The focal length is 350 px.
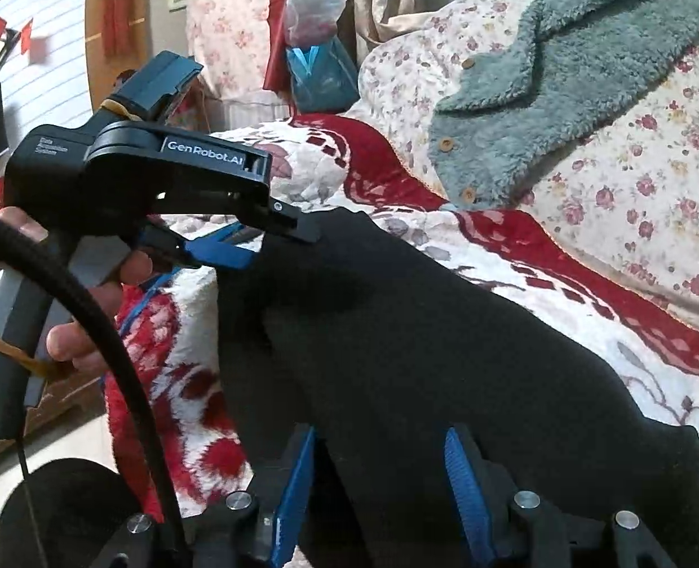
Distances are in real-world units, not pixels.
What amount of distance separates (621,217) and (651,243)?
0.049m

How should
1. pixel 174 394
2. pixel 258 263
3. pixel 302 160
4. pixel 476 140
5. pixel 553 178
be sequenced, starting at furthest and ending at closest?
pixel 302 160 → pixel 476 140 → pixel 553 178 → pixel 258 263 → pixel 174 394

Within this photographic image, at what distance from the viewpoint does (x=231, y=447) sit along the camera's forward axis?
14.8 cm

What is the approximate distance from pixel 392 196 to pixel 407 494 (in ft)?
1.707

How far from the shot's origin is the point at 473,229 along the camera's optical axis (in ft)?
1.208

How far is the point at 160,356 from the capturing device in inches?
8.70

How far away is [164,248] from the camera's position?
0.204 metres

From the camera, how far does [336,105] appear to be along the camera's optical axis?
3.525 feet

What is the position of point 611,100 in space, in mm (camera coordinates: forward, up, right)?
(323, 274, 337)

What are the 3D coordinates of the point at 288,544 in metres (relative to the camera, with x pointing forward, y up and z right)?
(0.065, -0.060, -0.016)

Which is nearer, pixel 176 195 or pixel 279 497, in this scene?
pixel 279 497

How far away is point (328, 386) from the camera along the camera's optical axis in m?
0.152

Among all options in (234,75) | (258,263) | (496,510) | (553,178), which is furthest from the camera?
(234,75)

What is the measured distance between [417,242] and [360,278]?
0.143 metres

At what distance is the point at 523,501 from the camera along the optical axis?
0.063 metres

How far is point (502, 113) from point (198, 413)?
1.797 ft

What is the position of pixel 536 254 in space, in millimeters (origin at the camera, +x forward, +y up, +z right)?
(358, 41, 212)

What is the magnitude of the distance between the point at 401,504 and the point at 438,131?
58.7 cm

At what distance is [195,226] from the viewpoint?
486mm

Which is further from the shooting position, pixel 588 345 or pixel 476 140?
pixel 476 140

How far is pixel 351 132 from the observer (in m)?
0.633

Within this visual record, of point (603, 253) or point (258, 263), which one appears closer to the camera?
point (258, 263)

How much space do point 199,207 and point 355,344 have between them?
0.104 metres
